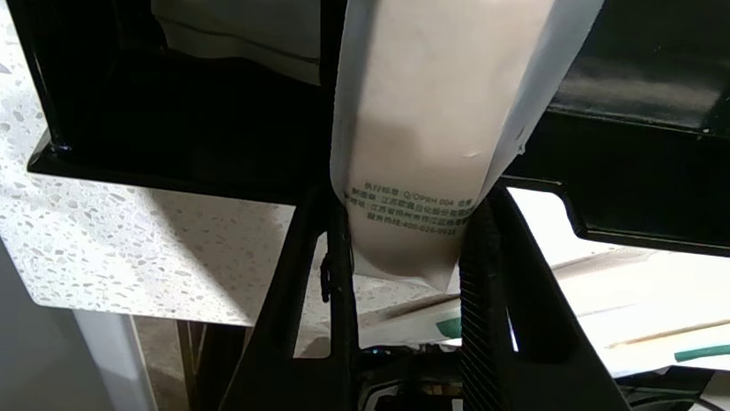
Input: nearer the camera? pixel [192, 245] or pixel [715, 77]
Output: Going with pixel [715, 77].
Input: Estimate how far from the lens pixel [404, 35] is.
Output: It's about 8.8 centimetres away.
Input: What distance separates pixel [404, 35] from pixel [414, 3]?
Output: Around 0.5 centimetres, point to point.
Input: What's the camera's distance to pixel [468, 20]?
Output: Around 8.5 centimetres.
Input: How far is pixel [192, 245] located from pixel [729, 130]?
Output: 19.9 centimetres or so.
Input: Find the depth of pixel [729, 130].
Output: 17.1 centimetres, roughly.
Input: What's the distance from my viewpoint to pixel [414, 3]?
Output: Estimated at 8.4 centimetres.
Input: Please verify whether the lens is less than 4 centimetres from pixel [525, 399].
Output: no
